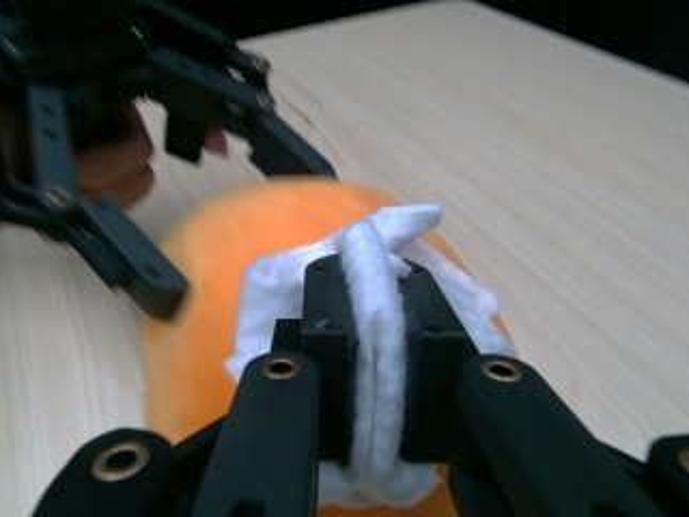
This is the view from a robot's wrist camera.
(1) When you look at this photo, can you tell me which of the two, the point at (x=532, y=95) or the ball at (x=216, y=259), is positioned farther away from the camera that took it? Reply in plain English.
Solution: Between the point at (x=532, y=95) and the ball at (x=216, y=259), the one lying at greater depth is the point at (x=532, y=95).
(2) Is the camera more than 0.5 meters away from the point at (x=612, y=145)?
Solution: no
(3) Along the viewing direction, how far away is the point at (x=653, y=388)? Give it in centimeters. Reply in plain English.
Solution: The point at (x=653, y=388) has a depth from the camera of 22.2 centimeters.
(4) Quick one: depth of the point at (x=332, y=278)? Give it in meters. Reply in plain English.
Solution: From where the picture was taken, the point at (x=332, y=278) is about 0.089 meters away.
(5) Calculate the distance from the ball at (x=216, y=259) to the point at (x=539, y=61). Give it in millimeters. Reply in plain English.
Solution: The Euclidean distance from the ball at (x=216, y=259) to the point at (x=539, y=61) measures 479 millimeters.
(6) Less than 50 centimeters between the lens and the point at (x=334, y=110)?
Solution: yes
